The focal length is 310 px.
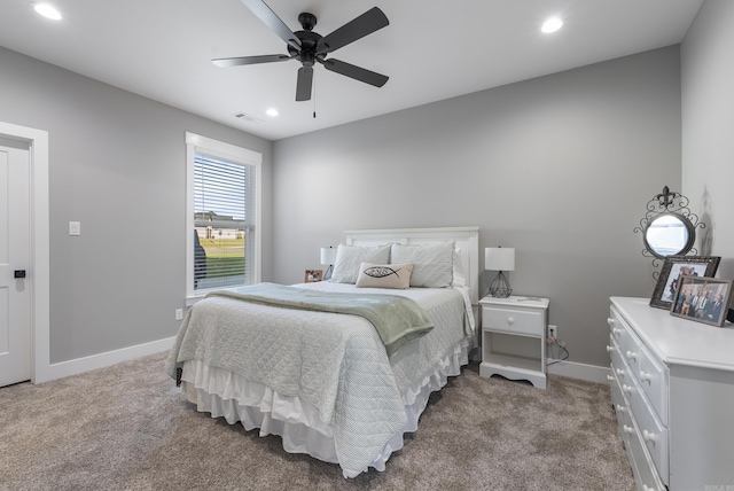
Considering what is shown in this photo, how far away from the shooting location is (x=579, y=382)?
258cm

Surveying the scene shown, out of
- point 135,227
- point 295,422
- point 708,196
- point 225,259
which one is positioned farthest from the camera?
point 225,259

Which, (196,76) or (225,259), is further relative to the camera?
(225,259)

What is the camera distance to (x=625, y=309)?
1.68 meters

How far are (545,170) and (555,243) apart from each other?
666mm

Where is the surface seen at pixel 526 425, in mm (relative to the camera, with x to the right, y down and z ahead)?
(1000, 1122, 1953)

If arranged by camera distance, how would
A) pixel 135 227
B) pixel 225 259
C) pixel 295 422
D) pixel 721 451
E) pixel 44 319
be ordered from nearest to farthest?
pixel 721 451
pixel 295 422
pixel 44 319
pixel 135 227
pixel 225 259

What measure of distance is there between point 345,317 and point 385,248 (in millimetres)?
1646

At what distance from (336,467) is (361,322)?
723mm

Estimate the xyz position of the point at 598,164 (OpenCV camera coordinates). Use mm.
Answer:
(1934, -677, 2615)

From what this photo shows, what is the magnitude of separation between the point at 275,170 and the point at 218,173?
2.81 ft

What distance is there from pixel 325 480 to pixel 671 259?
223 centimetres

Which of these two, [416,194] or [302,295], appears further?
[416,194]

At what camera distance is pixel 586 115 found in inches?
105

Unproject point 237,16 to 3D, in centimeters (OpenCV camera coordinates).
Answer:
(-86, -153, 209)

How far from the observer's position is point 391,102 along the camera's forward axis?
340 centimetres

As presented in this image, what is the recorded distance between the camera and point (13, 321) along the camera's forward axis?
257 centimetres

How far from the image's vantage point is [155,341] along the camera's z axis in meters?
3.34

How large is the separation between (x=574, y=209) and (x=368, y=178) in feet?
7.07

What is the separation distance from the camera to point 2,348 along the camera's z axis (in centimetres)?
251

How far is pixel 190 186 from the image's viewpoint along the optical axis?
12.0 ft

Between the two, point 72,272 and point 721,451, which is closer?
point 721,451

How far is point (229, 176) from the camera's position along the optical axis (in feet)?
13.7
